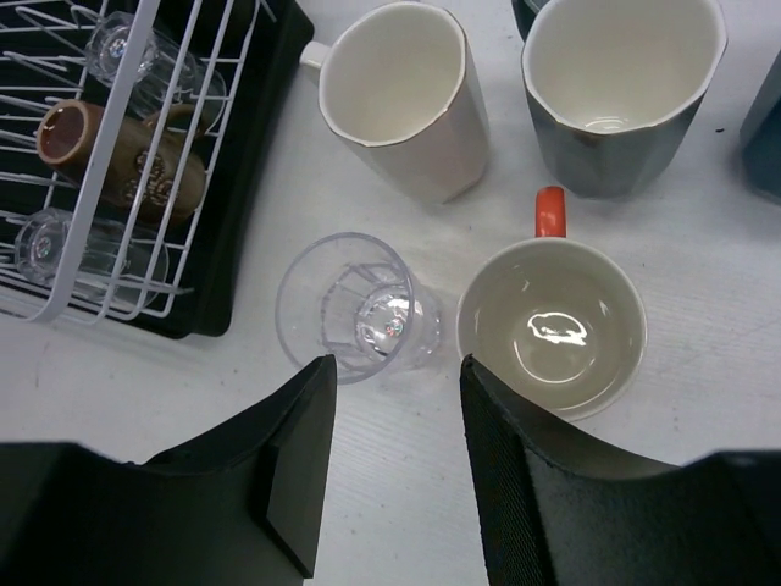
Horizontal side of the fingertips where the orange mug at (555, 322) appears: right
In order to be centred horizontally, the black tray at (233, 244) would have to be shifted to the right.
